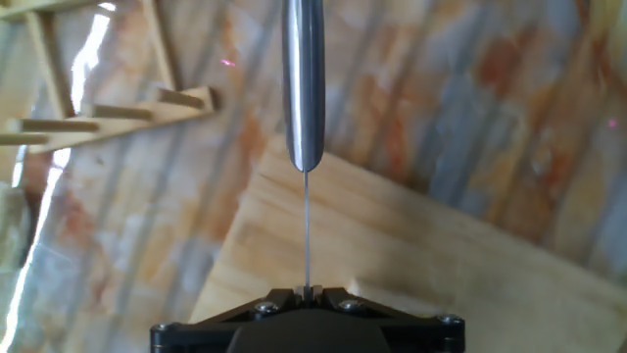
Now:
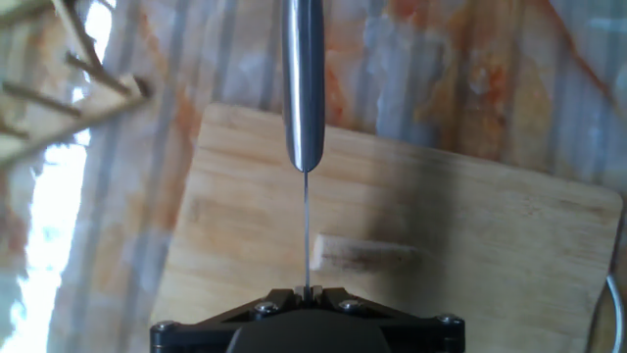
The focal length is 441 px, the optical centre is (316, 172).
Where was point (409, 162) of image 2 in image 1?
[455, 229]
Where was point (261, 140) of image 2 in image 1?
[319, 180]
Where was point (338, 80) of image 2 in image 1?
[404, 132]
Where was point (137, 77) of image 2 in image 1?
[211, 90]
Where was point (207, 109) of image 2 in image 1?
[272, 139]
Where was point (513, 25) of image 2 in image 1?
[591, 112]
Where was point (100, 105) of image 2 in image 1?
[171, 112]
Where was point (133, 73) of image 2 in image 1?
[208, 84]
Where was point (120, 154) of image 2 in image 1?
[181, 160]
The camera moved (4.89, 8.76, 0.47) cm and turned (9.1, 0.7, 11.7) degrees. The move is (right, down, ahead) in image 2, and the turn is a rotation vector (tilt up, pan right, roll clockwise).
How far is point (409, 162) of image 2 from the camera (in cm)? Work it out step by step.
Match in image 1: (455, 229)
Lens distortion: small
With the camera's turn undone = (455, 229) rotated by (-9.1, -0.7, -11.7) degrees = (469, 271)
Parallax in y = 271 − 162 = 109 px
Pixels from centre = 271 − 172 = 99 px
Depth = (focal length × move down − pixels from centre × move ahead) / parallax = (441 × 8.76 − 99 × 0.47) / 109 = (3863.16 − 46.53) / 109 = 3816.63 / 109 = 35.0 cm
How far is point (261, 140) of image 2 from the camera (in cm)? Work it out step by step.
Match in image 1: (319, 180)
Lens distortion: small
With the camera's turn undone = (319, 180) rotated by (-9.1, -0.7, -11.7) degrees = (322, 250)
Parallax in y = 250 − 140 = 110 px
Pixels from centre = 250 − 172 = 78 px
Depth = (focal length × move down − pixels from centre × move ahead) / parallax = (441 × 8.76 − 78 × 0.47) / 110 = (3863.16 − 36.66) / 110 = 3826.5 / 110 = 34.8 cm
